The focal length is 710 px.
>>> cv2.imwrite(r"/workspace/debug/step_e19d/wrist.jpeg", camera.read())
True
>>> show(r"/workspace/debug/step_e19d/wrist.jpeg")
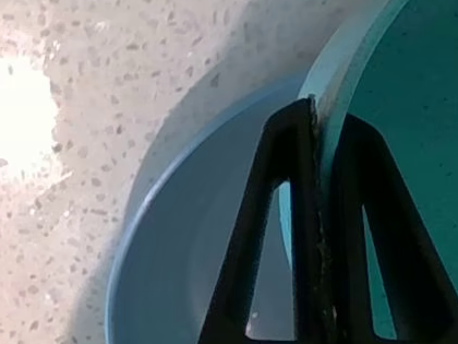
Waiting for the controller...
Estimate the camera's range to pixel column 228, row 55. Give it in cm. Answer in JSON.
{"value_cm": 23.7}
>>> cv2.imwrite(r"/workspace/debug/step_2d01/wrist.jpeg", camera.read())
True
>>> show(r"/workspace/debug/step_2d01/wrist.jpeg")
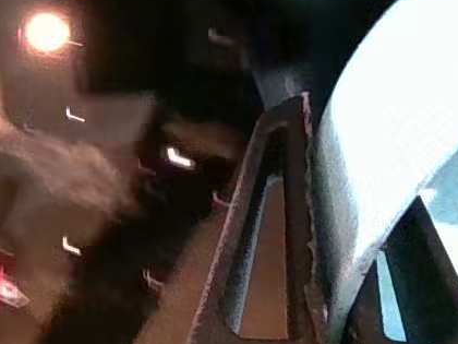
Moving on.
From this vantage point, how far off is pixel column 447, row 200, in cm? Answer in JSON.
{"value_cm": 15.2}
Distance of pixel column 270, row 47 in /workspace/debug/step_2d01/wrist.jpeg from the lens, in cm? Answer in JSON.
{"value_cm": 13.2}
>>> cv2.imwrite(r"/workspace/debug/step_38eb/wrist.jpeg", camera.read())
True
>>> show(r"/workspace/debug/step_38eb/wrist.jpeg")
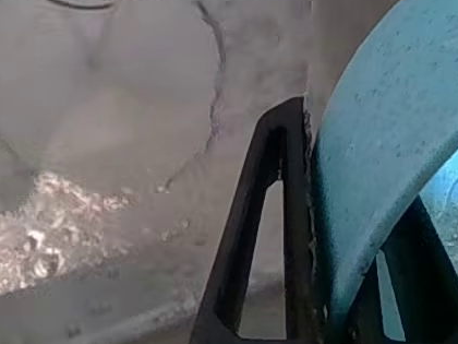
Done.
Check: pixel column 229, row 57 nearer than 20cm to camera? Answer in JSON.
{"value": false}
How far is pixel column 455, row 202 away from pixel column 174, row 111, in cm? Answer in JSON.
{"value_cm": 36.2}
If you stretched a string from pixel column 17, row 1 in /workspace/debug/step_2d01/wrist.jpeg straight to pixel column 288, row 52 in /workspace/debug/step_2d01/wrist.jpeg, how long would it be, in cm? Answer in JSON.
{"value_cm": 5.0}
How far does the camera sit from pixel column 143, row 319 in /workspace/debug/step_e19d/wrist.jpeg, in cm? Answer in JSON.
{"value_cm": 25.5}
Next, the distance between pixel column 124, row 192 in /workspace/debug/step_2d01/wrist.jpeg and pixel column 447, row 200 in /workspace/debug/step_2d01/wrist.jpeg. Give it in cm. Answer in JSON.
{"value_cm": 6.9}
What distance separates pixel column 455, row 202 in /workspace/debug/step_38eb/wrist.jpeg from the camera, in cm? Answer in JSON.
{"value_cm": 15.1}
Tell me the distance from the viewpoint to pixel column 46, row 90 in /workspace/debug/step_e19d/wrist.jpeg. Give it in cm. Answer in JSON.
{"value_cm": 23.1}
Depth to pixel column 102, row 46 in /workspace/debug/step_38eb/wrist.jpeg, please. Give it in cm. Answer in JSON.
{"value_cm": 48.1}
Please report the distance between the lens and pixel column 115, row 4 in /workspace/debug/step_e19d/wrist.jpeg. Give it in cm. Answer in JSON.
{"value_cm": 22.3}
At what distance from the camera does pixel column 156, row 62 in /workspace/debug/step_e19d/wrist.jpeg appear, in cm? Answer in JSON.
{"value_cm": 23.4}
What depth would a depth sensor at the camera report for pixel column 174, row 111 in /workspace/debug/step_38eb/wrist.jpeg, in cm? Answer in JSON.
{"value_cm": 49.8}
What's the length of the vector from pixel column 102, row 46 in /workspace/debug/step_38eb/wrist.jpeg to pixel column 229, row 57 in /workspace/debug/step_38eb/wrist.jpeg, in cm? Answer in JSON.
{"value_cm": 9.4}
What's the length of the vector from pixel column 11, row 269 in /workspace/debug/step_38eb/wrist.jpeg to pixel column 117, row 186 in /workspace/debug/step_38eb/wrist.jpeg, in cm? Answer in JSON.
{"value_cm": 8.6}
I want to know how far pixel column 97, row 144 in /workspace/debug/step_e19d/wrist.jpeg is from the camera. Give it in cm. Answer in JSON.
{"value_cm": 24.2}
